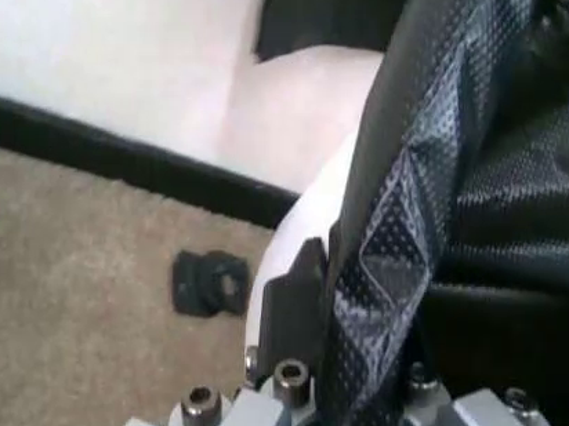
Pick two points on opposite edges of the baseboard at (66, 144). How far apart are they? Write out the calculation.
True span ≈ 4.2 cm
Edge pixels: (61, 162), (73, 122)
Span in pixels = √((73 − 61)² + (162 − 122)²) = 42 px
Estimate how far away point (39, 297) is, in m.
0.412
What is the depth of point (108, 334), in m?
0.425
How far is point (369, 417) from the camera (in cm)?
8.7
